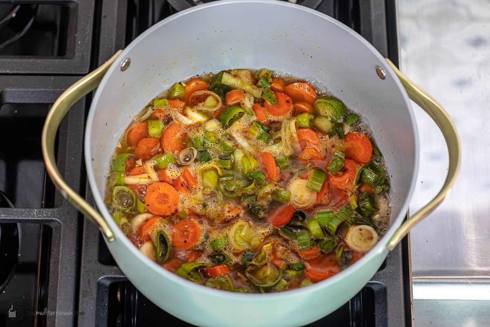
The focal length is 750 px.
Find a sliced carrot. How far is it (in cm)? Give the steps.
Location: (162, 199)
Edges: (146, 191), (177, 206)
Span in the image = √((177 - 146)² + (206 - 191)²) = 34 px
Physical span ≈ 3.0 cm
Depth = focal length · physical span / span in the image = 750 · 3.0 / 34 = 66.2 cm
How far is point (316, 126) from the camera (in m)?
0.678
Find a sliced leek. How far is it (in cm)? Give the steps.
Location: (361, 238)
Edges: (345, 238), (377, 238)
Span in the image = 377 - 345 = 32 px
Physical span ≈ 2.7 cm
Depth = focal length · physical span / span in the image = 750 · 2.7 / 32 = 63.3 cm
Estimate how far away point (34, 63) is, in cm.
67.2
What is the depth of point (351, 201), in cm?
64.3
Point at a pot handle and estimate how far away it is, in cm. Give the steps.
Location: (450, 145)
Edges: (390, 250), (431, 97)
Span in the image = √((431 - 390)² + (250 - 97)²) = 158 px
Physical span ≈ 12.0 cm
Depth = focal length · physical span / span in the image = 750 · 12.0 / 158 = 57.0 cm
